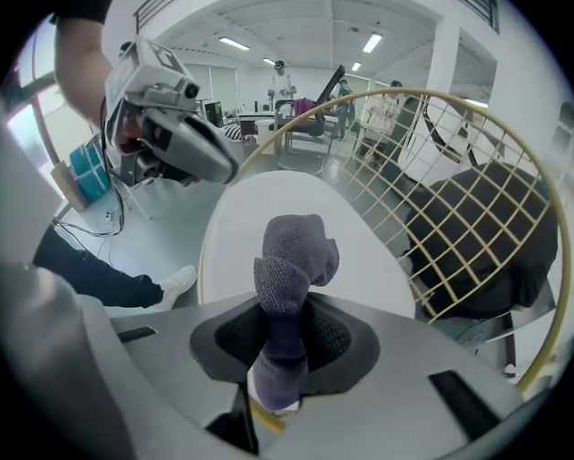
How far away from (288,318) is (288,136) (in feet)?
7.093

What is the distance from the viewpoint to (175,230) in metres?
0.787

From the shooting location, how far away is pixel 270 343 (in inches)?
3.43

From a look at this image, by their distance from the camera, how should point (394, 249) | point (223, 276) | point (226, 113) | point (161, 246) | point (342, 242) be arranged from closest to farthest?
point (223, 276), point (342, 242), point (161, 246), point (394, 249), point (226, 113)

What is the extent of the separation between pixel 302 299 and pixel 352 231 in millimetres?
205

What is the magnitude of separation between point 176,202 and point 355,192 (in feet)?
5.147

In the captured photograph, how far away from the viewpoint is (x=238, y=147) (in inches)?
71.32

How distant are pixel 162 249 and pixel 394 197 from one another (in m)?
1.987

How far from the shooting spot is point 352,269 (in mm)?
201

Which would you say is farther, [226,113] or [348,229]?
[226,113]

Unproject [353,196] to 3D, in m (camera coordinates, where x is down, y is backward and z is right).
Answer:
(-0.292, -1.118, 0.581)

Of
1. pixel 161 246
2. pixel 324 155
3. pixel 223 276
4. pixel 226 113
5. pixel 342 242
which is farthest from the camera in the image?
pixel 226 113

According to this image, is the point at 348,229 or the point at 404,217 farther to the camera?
the point at 404,217

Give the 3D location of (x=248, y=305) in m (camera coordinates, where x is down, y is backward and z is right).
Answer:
(0.046, -0.077, -0.024)

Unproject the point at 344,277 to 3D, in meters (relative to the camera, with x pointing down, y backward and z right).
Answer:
(0.072, -0.194, 0.086)

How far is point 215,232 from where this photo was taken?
226mm

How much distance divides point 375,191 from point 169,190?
204.9 centimetres

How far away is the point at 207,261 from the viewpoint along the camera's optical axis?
0.196 meters

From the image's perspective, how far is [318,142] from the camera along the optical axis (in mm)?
1775

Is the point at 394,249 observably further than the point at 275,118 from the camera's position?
No

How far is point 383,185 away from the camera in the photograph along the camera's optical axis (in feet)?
4.221

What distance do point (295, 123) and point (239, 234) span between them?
30.1cm

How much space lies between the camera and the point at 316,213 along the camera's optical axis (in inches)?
10.68
